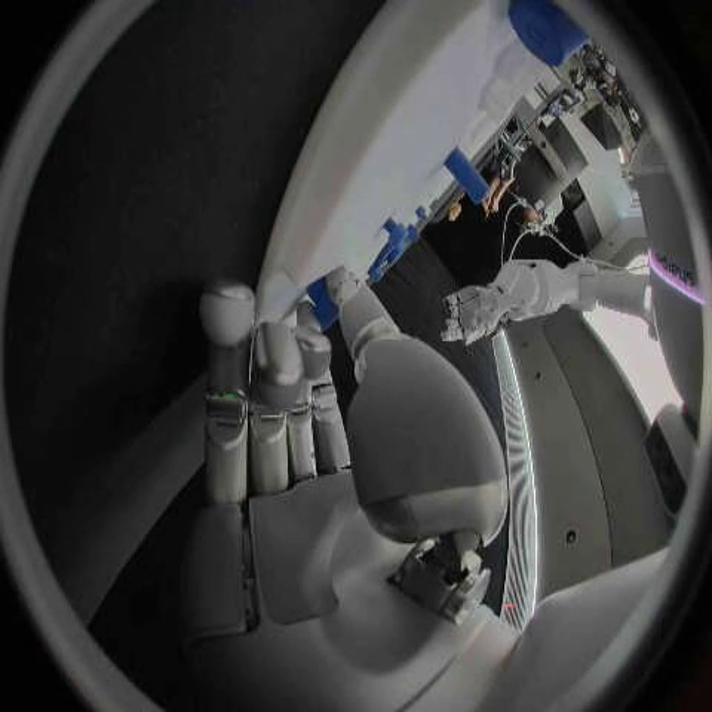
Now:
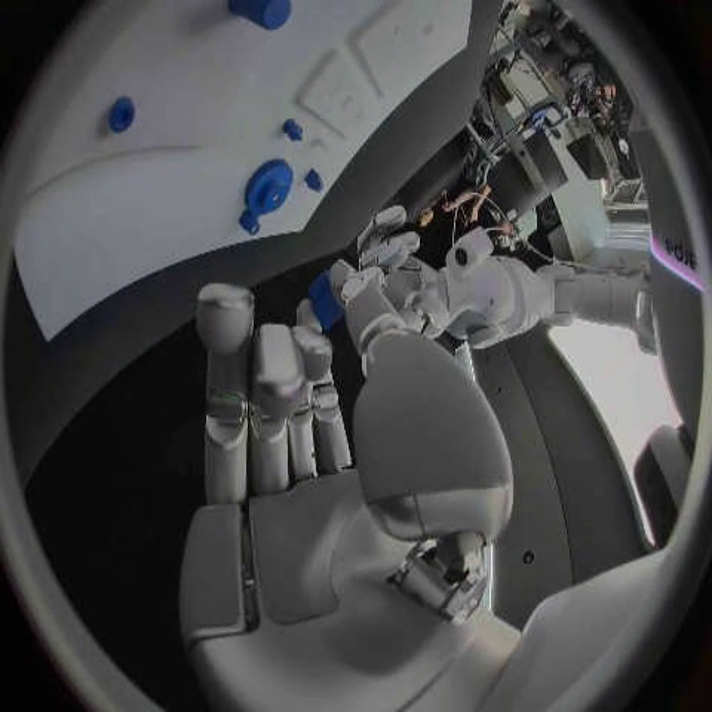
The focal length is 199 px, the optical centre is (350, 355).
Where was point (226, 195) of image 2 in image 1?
[369, 261]
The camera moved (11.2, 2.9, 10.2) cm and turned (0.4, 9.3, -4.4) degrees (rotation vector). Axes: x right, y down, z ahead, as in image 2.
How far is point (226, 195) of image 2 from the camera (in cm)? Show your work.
Match in image 1: (369, 261)
Lens distortion: too large to triangulate
Depth ≈ 14.8 cm
